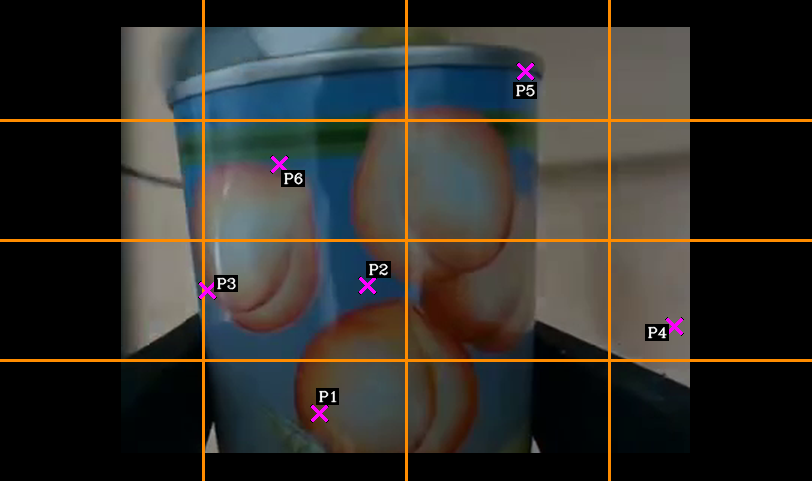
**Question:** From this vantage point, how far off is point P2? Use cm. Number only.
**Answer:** 6.9

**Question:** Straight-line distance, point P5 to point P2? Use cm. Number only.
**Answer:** 4.0

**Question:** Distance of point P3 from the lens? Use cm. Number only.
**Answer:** 7.7

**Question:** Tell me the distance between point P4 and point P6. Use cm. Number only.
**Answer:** 27.2

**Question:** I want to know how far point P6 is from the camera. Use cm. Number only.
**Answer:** 6.7

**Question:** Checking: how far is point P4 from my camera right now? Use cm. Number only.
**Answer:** 28.0

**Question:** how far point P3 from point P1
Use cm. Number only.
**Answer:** 2.7

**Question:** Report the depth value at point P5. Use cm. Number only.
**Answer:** 7.6

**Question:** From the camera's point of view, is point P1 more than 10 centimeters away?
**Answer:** No.

